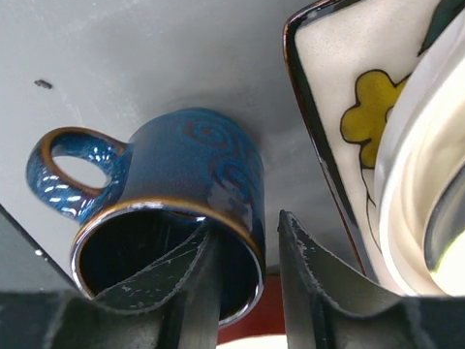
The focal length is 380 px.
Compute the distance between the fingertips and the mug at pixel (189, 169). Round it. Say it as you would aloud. Four centimetres
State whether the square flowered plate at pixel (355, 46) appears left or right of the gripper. Right
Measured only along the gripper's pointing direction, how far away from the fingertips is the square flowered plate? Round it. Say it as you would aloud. Five centimetres
